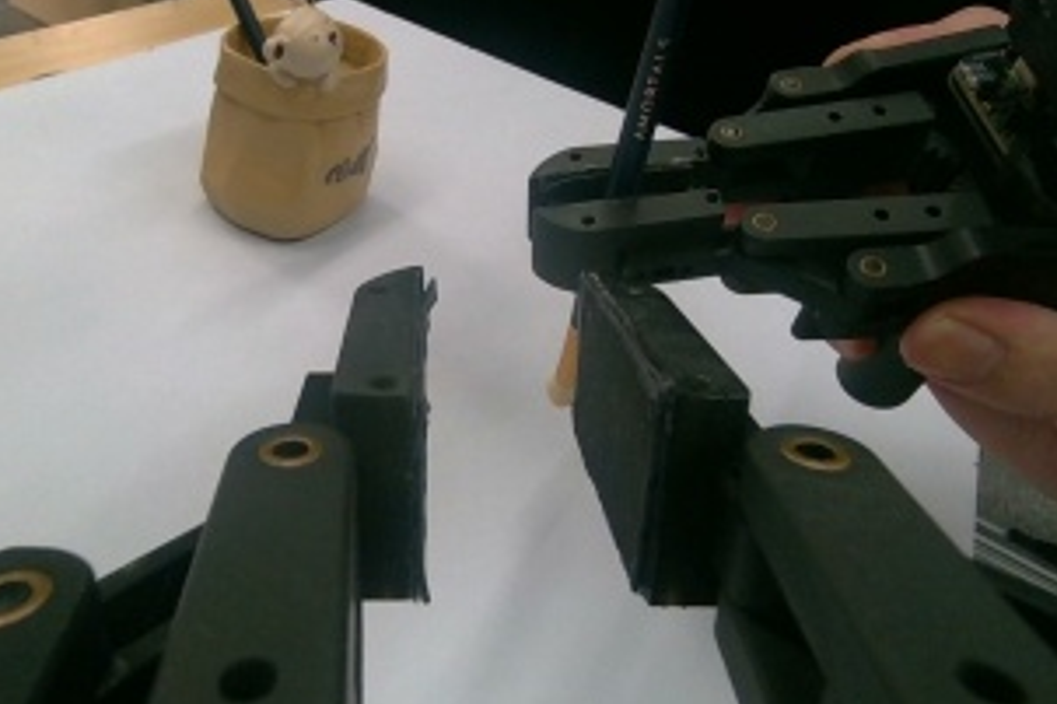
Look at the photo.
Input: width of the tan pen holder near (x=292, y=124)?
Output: ~7.3 cm
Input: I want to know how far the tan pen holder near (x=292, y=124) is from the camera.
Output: ~31.5 cm
